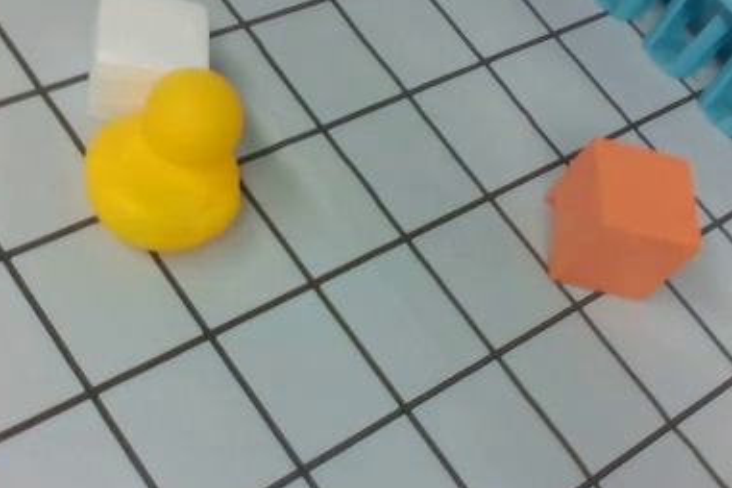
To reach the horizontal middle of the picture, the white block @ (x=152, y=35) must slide right.
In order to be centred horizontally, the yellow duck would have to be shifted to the right.
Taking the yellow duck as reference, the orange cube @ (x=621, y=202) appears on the right side in the photo.
